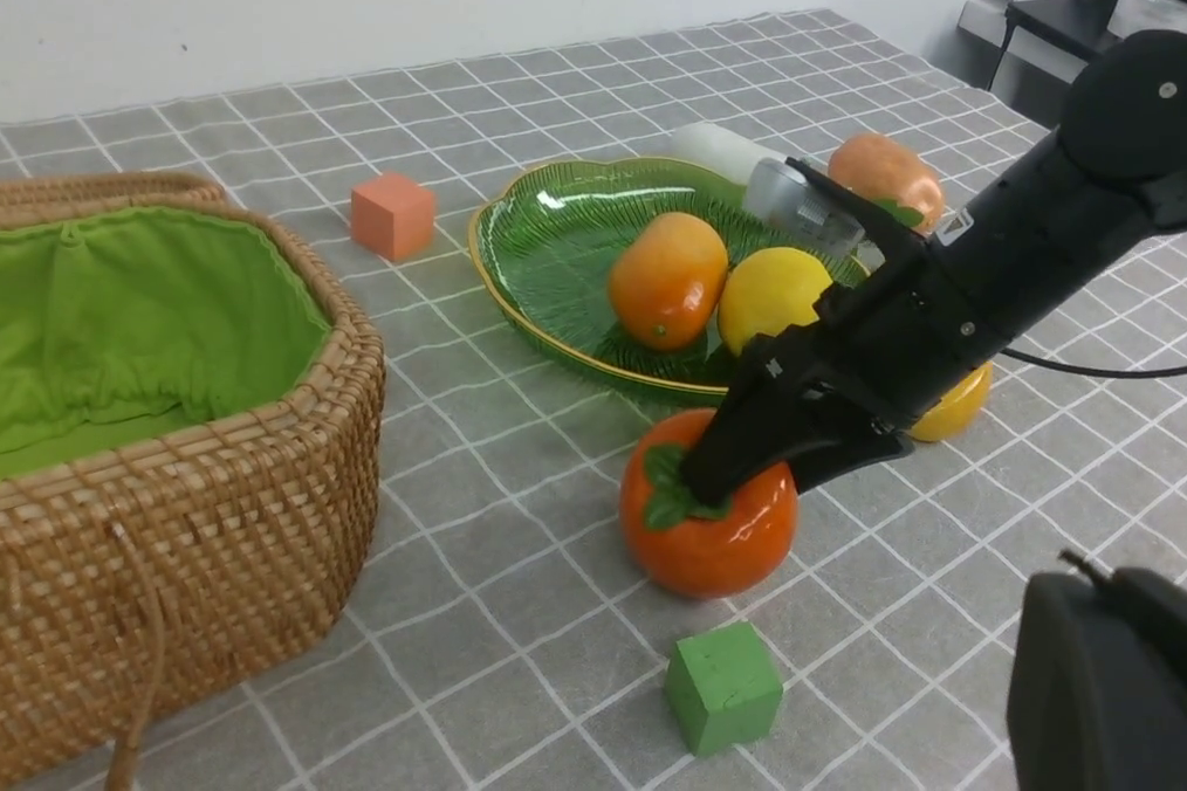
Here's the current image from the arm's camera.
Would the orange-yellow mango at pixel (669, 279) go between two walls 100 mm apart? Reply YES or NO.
YES.
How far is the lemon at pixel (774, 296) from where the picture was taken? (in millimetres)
611
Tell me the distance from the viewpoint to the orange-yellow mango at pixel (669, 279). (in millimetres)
619
